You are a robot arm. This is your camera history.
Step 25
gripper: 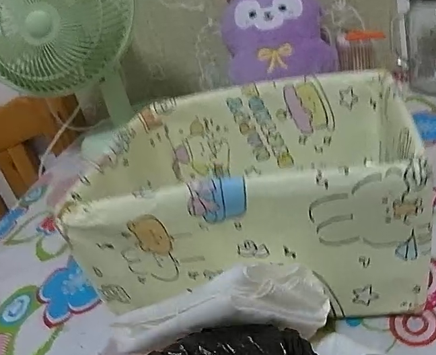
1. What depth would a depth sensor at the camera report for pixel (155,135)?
About 33.3 centimetres from the camera.
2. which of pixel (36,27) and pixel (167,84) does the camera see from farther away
That's pixel (167,84).
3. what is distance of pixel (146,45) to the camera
67.2 centimetres from the camera.
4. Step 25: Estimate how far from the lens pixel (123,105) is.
Somewhere near 59.9 centimetres.
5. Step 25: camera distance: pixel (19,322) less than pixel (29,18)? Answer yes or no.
yes
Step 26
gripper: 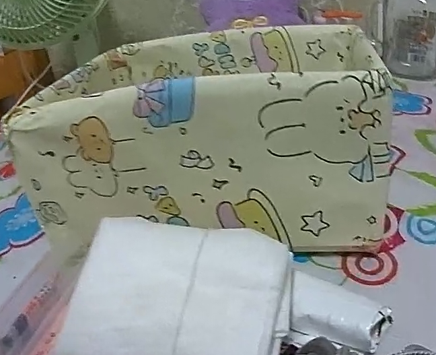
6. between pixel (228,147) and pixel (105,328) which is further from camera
Pixel (228,147) is farther.
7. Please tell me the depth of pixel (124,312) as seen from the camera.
Around 15.1 centimetres.
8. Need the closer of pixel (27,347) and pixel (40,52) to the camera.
It looks like pixel (27,347) is nearer.
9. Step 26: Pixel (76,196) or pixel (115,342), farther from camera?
The farther one is pixel (76,196).
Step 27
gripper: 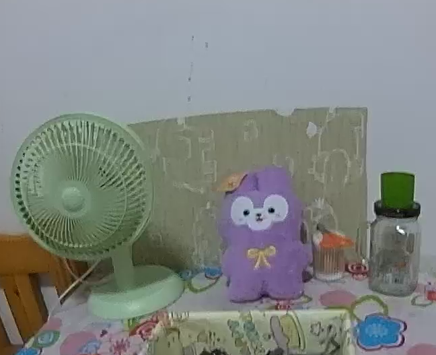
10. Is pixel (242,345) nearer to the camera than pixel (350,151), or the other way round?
Pixel (242,345) is nearer.
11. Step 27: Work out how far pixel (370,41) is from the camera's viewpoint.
Close to 64.7 centimetres.
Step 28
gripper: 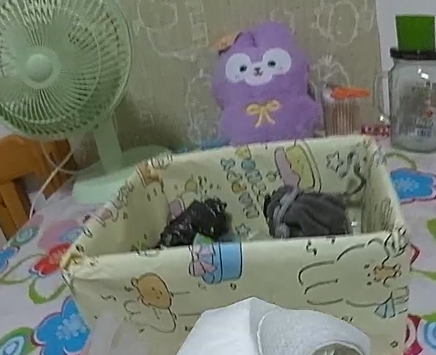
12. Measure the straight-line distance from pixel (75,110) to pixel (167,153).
That's roughly 18.9 centimetres.
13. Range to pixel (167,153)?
65.0 centimetres from the camera.
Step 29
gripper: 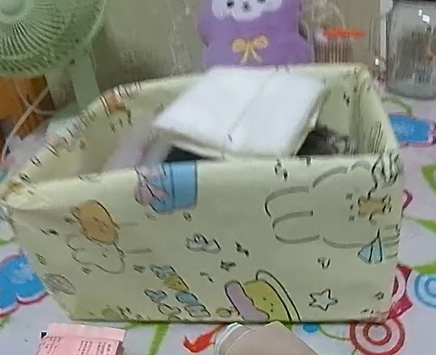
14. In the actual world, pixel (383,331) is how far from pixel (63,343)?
Looks like 15.7 centimetres.
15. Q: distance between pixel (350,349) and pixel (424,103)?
About 38.0 centimetres apart.
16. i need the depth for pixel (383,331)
19.2 centimetres, roughly.
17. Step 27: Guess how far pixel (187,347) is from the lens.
Depth: 41.9 centimetres.
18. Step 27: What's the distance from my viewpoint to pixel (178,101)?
Roughly 72.9 centimetres.
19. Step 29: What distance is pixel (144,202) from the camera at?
17.6 centimetres, roughly.
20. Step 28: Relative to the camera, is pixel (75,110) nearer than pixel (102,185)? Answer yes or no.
yes
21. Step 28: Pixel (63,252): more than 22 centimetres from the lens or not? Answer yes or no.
yes
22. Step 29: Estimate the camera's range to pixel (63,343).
Somewhere near 14.7 centimetres.
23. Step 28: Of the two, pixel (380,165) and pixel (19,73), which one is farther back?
Looks like pixel (19,73).
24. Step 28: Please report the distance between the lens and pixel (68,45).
Roughly 45.4 centimetres.
